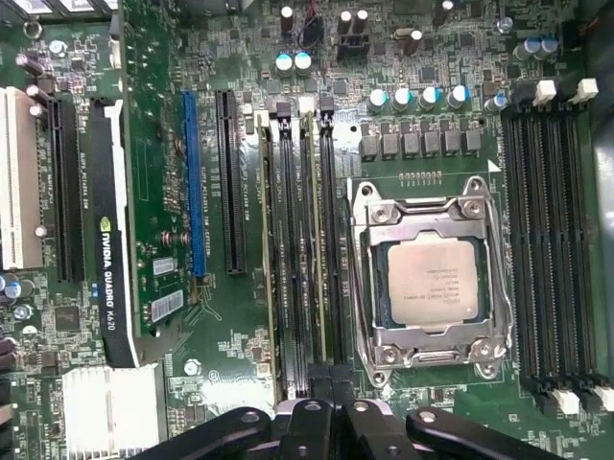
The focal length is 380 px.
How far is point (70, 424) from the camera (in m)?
0.177
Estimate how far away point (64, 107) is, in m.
0.185
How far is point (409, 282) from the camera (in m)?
0.185
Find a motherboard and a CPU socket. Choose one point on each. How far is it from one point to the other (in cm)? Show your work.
Motherboard: at (267, 200), depth ≈ 19.0 cm
CPU socket: at (432, 304), depth ≈ 18.5 cm
Gap across the image ≈ 9.6 cm
Depth gap = 19.0 - 18.5 = 0.5 cm
Distance = √(gap across the image² + depth gap²) = √(9.6² + 0.5²) = 9.6 cm
